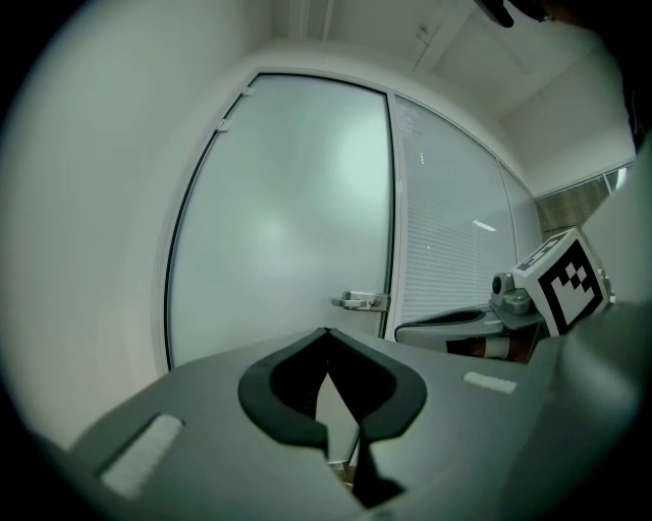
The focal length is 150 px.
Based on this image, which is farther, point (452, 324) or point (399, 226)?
point (399, 226)

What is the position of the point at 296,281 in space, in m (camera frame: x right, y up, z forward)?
(-0.095, -0.073, 0.484)

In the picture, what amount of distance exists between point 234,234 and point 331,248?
330mm

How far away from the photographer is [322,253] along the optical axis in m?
0.504

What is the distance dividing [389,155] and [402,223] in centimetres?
33.6

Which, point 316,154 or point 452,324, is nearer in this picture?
point 452,324

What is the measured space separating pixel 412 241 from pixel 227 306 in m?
0.704

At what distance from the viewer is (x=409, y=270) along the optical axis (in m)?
0.542

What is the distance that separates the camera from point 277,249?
1.589ft

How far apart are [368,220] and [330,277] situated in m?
0.247

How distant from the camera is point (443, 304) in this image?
1.841 feet

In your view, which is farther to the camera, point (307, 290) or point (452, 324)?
point (307, 290)

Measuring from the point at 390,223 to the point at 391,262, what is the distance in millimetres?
149

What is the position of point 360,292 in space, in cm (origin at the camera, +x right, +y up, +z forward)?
(11.4, -11.6, 50.9)

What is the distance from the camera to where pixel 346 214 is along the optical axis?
53.0cm

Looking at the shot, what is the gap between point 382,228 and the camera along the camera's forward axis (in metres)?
0.546

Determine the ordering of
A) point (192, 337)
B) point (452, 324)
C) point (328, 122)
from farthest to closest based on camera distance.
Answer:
point (328, 122)
point (192, 337)
point (452, 324)

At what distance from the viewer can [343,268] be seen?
511mm

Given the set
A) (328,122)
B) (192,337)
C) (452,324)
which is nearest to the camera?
(452,324)

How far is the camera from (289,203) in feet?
1.656

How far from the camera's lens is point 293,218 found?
0.502 metres

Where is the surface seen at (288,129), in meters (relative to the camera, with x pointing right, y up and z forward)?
(-0.160, 0.551, 0.533)

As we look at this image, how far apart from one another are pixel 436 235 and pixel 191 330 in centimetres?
103.0
